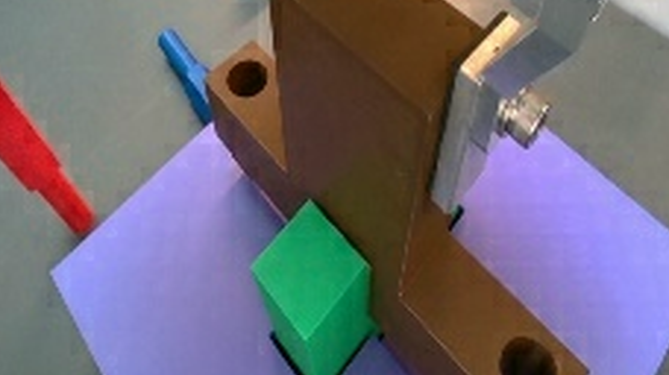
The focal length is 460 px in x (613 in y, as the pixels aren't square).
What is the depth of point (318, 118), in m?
0.157
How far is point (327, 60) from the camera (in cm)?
13.7
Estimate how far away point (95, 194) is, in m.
0.314
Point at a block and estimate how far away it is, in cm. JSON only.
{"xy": [315, 285], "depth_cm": 16.5}
